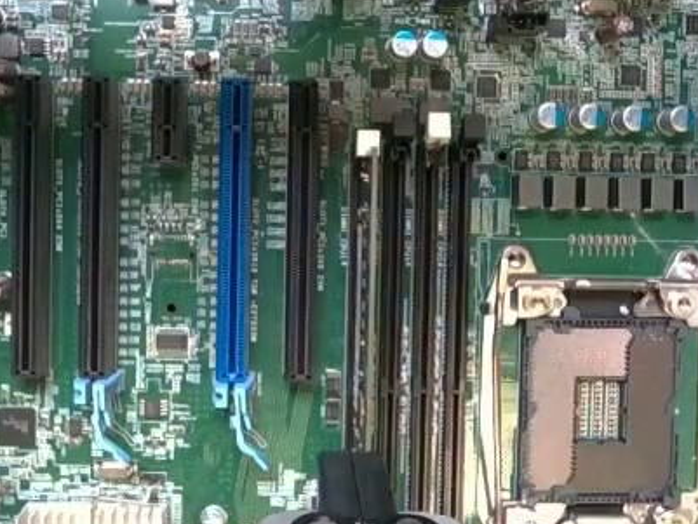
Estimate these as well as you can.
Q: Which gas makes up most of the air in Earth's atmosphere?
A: Nitrogen
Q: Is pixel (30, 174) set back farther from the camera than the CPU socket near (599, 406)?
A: No.
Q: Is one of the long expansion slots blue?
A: Yes, one is blue
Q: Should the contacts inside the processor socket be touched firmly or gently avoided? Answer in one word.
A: Avoided
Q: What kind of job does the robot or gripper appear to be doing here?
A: Working on a computer motherboard
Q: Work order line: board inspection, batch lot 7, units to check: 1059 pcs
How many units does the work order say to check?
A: 1059 pcs
